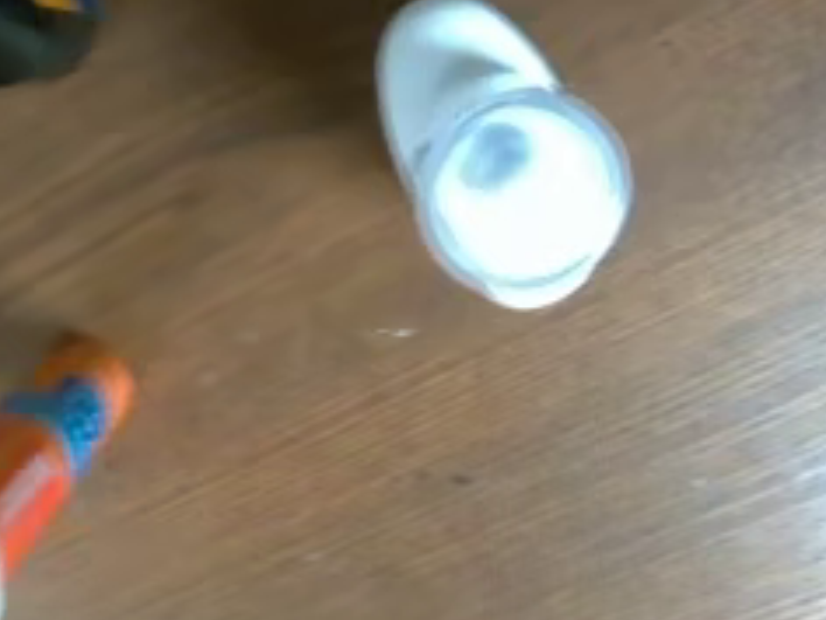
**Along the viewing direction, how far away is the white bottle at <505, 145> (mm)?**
164 millimetres.

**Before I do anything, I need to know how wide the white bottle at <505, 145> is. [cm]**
2.8 centimetres.

